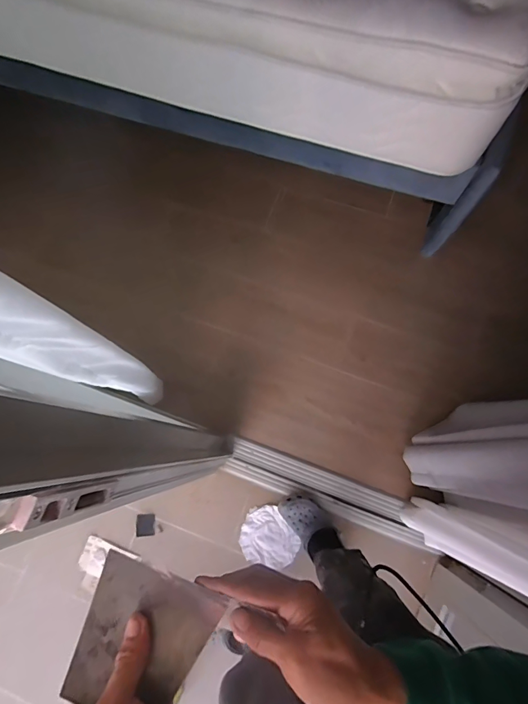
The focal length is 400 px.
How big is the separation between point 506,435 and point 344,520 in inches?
24.68

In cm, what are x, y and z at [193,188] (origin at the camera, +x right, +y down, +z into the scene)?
(-26.3, -61.2, 150.0)

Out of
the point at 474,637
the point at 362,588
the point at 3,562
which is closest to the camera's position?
the point at 362,588

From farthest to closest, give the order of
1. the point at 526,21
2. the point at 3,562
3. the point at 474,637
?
1. the point at 3,562
2. the point at 474,637
3. the point at 526,21

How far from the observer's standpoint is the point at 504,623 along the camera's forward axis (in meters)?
0.826

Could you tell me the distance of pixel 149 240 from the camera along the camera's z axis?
154.2 cm

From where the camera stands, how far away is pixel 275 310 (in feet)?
4.632

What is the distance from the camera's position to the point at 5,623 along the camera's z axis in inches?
45.93

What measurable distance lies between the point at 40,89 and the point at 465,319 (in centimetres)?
152.9

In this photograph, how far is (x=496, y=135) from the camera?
0.871 meters

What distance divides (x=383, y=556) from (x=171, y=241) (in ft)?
4.235

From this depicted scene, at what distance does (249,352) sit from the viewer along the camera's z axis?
1.317m

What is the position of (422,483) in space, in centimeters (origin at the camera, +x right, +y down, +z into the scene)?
(44.3, 36.8, 111.7)

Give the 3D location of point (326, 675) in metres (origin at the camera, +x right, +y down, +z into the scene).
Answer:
(0.044, 0.225, 0.278)

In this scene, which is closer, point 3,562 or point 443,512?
point 443,512

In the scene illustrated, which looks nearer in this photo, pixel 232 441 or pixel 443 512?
pixel 443 512

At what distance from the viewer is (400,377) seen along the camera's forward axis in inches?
51.11

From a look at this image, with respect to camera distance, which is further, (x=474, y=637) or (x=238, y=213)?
(x=238, y=213)

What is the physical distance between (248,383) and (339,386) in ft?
0.974

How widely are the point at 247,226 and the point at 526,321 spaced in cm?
97.9

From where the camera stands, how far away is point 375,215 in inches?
57.65

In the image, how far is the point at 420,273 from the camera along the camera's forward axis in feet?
4.480

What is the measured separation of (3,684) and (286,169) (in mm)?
1861
